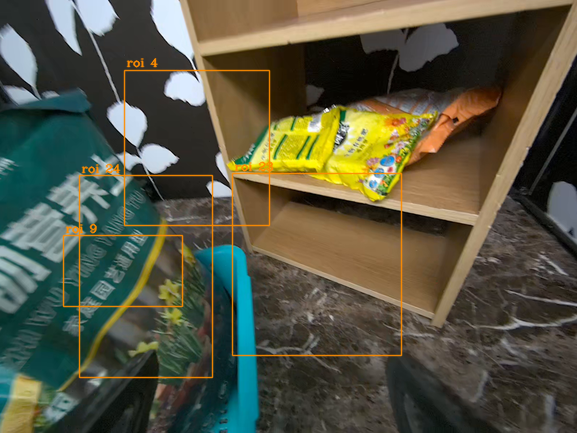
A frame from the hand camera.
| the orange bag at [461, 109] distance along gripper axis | 20.3 centimetres |
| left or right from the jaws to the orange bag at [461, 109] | Right |
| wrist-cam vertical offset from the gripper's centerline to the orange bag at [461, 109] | Up by 7.5 centimetres |
